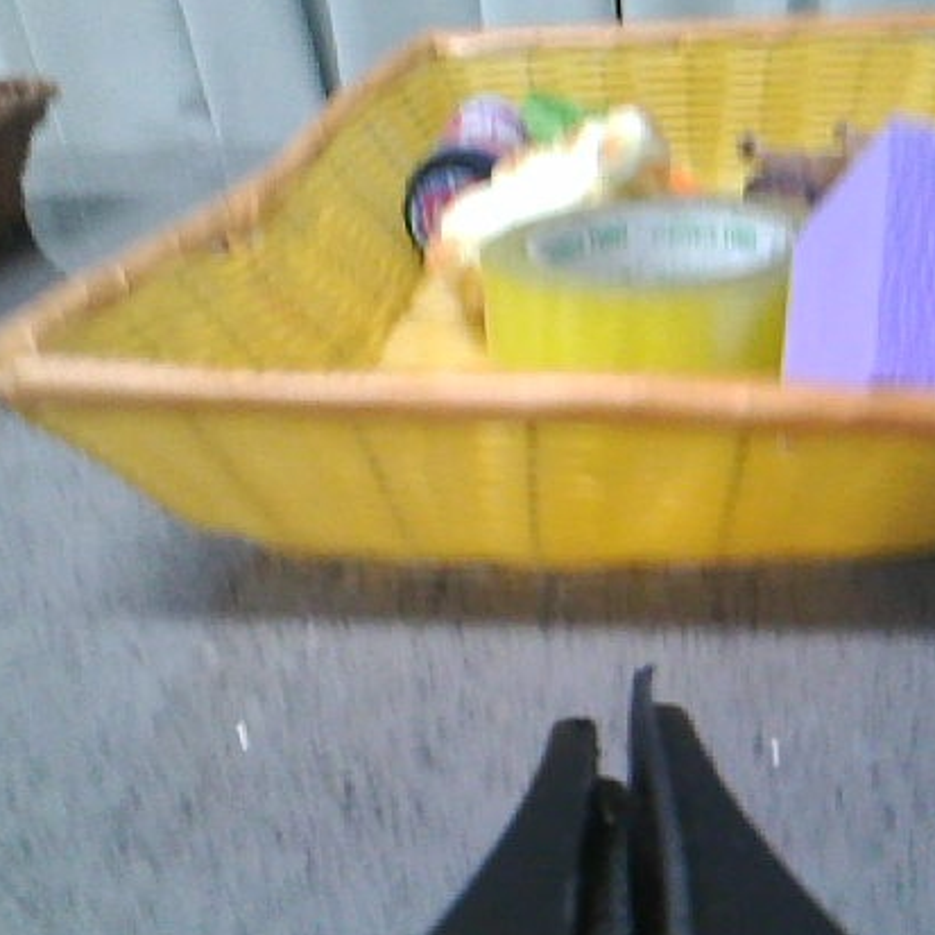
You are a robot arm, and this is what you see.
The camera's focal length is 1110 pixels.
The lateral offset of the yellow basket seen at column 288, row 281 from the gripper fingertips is 115 mm left.
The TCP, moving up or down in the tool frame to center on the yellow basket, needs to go 3 mm up.
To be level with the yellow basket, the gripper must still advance 294 mm.
